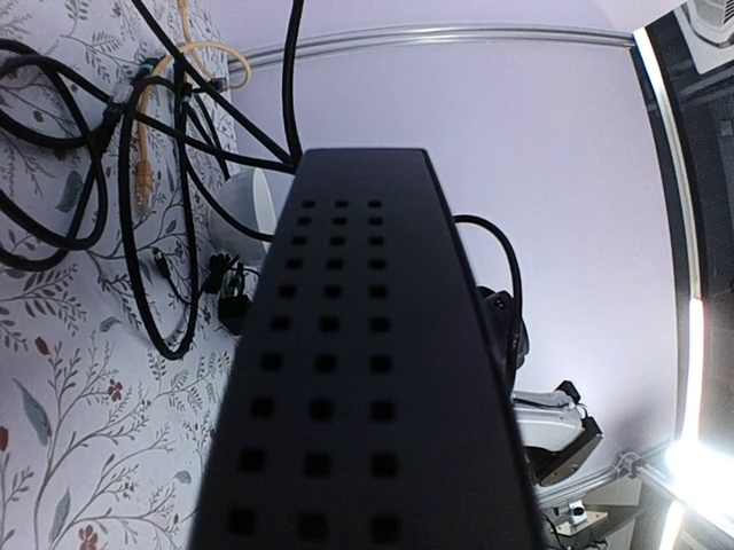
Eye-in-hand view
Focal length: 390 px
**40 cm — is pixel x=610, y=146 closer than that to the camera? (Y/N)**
N.

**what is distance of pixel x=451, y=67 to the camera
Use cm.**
69.4

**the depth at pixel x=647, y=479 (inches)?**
24.6

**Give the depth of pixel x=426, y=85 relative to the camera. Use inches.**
27.3

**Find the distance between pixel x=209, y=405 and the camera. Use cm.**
31.8

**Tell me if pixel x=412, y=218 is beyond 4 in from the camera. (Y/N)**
N.

